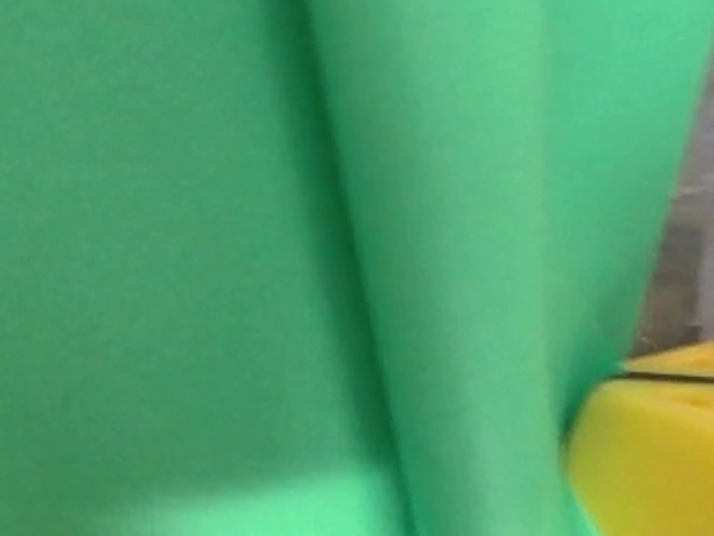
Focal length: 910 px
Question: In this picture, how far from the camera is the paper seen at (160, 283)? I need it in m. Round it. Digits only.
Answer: 0.09

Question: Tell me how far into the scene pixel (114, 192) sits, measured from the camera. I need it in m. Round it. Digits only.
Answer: 0.08

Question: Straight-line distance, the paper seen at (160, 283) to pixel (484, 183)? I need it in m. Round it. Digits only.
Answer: 0.03

